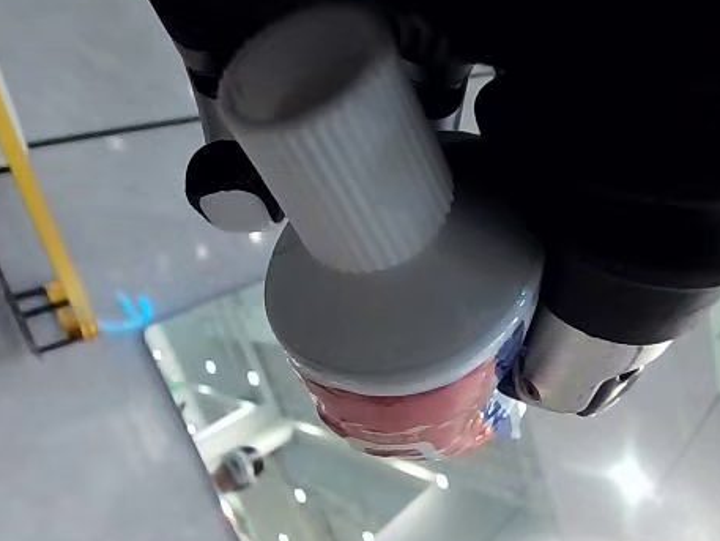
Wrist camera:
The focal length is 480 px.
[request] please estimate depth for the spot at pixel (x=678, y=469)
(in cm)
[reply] Maybe 133.5cm.
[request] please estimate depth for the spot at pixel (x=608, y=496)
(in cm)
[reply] Maybe 108.7cm.
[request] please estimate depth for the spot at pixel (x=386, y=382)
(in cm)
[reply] Maybe 6.9cm.
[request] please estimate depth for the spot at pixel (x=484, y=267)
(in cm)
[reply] Maybe 6.9cm.
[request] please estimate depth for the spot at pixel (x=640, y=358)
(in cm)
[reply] Maybe 7.5cm.
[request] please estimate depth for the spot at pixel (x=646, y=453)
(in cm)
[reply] Maybe 122.9cm.
